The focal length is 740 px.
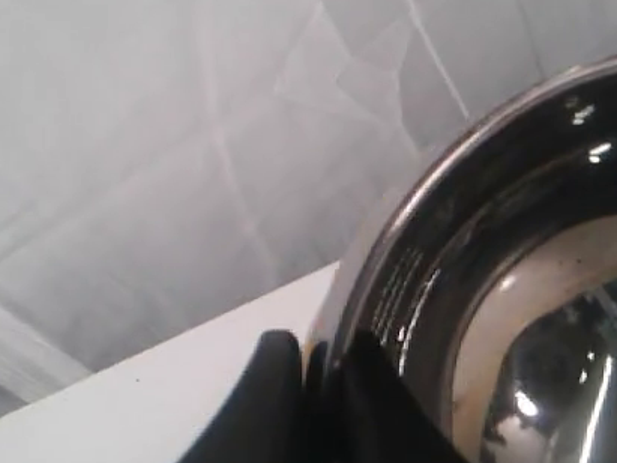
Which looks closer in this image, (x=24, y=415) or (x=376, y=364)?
(x=376, y=364)

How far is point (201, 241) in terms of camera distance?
0.483m

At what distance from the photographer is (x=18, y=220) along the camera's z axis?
444mm

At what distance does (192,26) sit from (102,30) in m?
0.045

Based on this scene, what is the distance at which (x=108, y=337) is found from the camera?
531 millimetres

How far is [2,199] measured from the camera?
431 mm

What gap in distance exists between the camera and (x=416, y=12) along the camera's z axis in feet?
1.298

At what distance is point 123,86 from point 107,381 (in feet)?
0.590

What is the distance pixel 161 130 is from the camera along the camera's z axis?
41.7 cm

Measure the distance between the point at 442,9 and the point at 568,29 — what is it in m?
0.080

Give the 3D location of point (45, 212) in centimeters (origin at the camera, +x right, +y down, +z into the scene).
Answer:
(-15.7, -1.1, 44.4)

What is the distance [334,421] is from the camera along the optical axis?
0.106 meters

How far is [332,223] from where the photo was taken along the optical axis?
0.494 meters

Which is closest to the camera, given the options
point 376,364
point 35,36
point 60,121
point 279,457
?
point 279,457

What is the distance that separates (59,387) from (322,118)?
292 mm

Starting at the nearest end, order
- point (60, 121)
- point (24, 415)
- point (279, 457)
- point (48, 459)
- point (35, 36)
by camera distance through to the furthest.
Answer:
point (279, 457), point (35, 36), point (60, 121), point (48, 459), point (24, 415)

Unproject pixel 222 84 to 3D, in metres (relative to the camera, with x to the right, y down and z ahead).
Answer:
(-0.047, -0.081, 0.404)

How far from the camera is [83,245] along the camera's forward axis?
467 mm

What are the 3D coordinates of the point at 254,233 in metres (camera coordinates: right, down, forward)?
(-0.036, 0.001, 0.488)

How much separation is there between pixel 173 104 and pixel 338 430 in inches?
12.79

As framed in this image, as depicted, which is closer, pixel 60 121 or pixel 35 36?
pixel 35 36

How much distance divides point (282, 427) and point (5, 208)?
0.391 metres

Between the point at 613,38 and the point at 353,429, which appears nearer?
the point at 353,429
